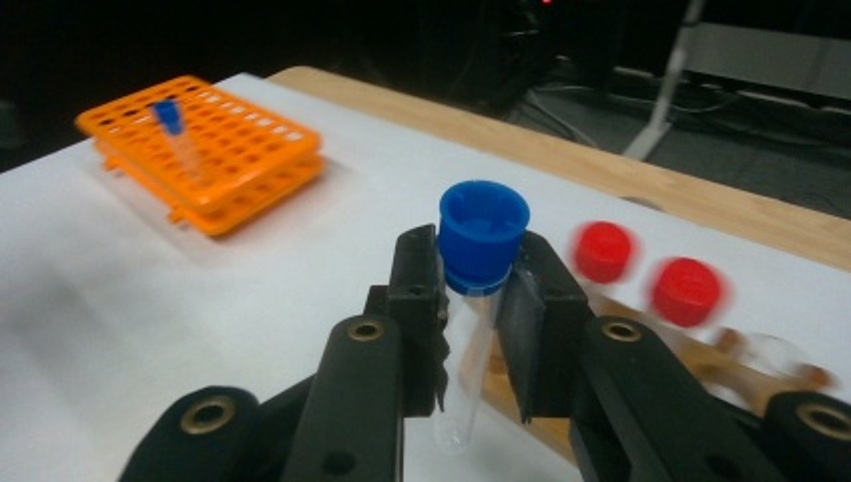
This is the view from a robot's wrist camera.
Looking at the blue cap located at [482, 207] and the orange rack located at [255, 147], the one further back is the orange rack.
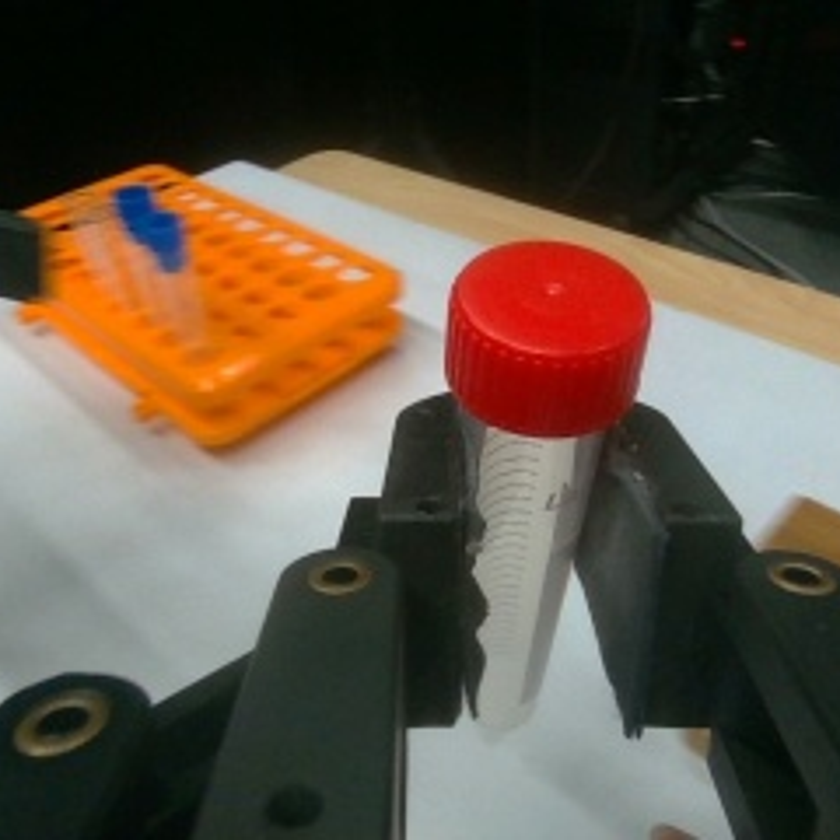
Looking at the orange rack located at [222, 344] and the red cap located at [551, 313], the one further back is the orange rack.
